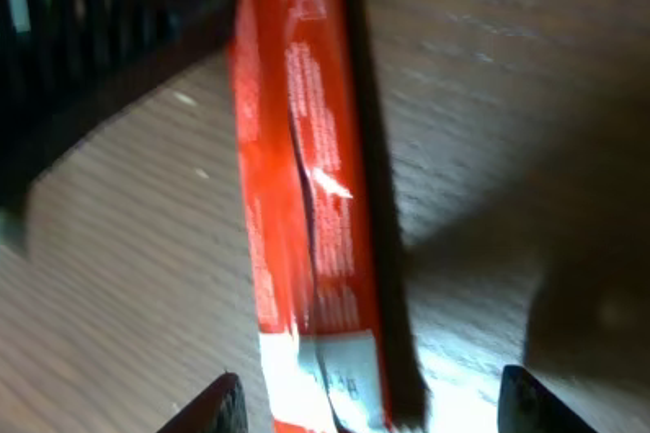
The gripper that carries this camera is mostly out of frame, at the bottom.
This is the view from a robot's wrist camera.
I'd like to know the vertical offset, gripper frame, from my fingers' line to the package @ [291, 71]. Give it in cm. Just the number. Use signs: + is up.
+6

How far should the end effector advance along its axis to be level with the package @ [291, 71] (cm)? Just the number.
3

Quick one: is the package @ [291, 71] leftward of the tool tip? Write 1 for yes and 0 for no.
1

